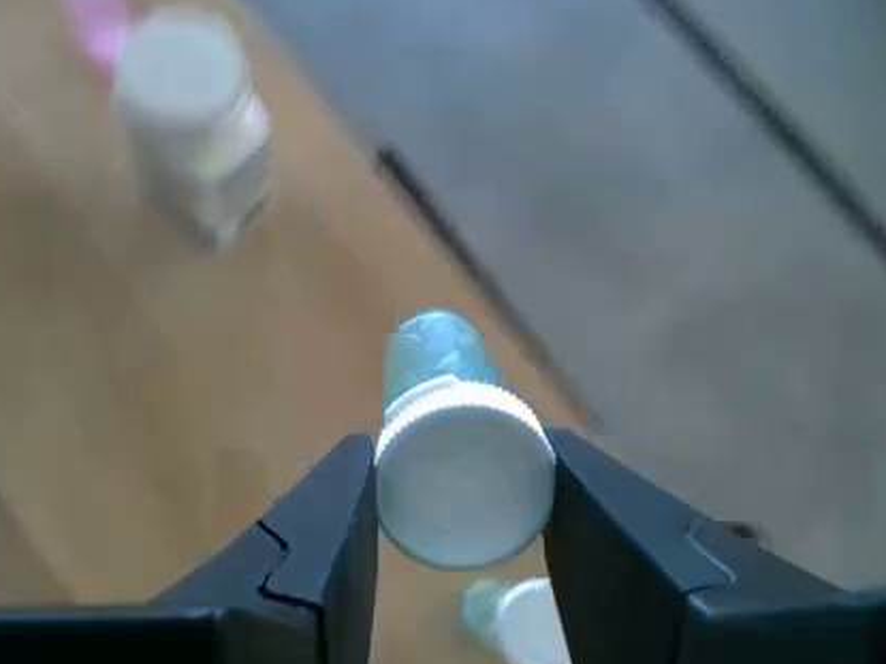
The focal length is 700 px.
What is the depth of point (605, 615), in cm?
7.6
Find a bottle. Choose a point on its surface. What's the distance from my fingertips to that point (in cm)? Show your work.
Where the fingertips would meet: pixel (461, 462), depth ≈ 10.9 cm
Bottle: pixel (191, 107), depth ≈ 21.2 cm
Ahead = object depth - fingertip depth = 21.2 - 10.9 = 10.3 cm
Right of the fingertips ≈ -7.3 cm
Down from the fingertips ≈ -9.1 cm
Distance = sqrt(ahead^2 + right^2 + down^2) = sqrt(10.3^2 + (-7.3)^2 + (-9.1)^2) = 15.6 cm
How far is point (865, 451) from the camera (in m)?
1.432
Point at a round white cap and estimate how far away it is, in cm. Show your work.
Position in the image: (180, 67)
Edges: (118, 68), (246, 68)
Size in pixels = 246 - 118 = 128 px
True size ≈ 3.9 cm
Depth = focal length * true size / size in pixels = 700 * 3.9 / 128 = 21.3 cm
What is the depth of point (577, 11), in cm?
166.0
